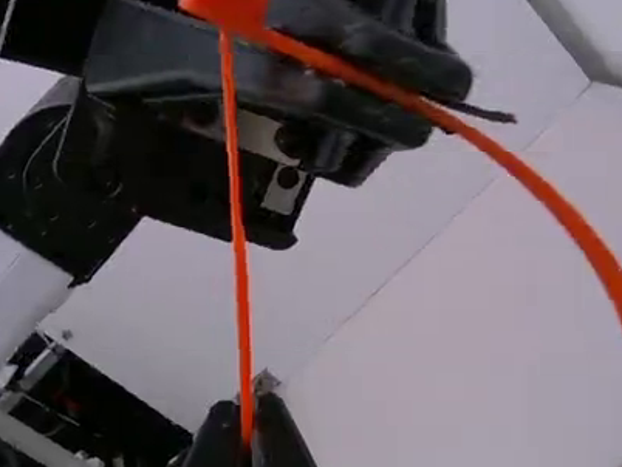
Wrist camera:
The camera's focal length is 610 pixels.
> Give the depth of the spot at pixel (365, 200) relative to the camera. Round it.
34 inches
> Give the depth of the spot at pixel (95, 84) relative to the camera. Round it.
5 inches
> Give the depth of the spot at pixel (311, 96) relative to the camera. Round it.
3 inches
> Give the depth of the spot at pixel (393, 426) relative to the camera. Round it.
29 inches
